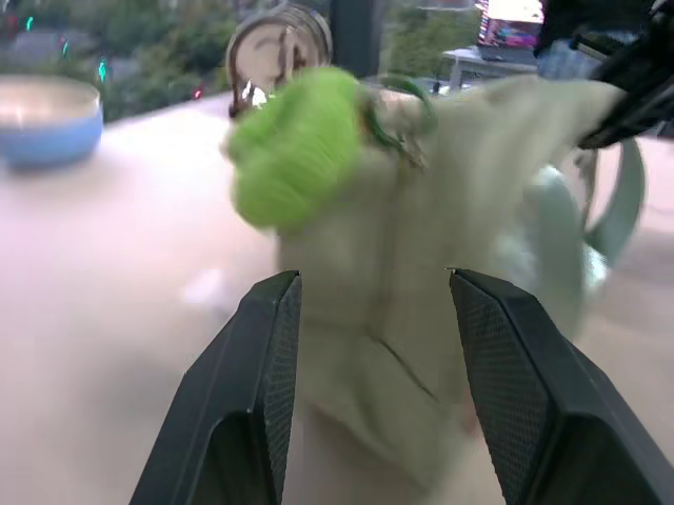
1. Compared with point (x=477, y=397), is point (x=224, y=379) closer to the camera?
Yes
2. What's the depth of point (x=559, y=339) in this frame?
~6.8 centimetres
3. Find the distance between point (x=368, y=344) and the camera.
~14.2 centimetres
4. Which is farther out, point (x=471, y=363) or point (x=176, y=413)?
Point (x=471, y=363)
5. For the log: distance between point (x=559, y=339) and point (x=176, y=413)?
~6.1 centimetres
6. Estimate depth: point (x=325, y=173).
~11.6 centimetres
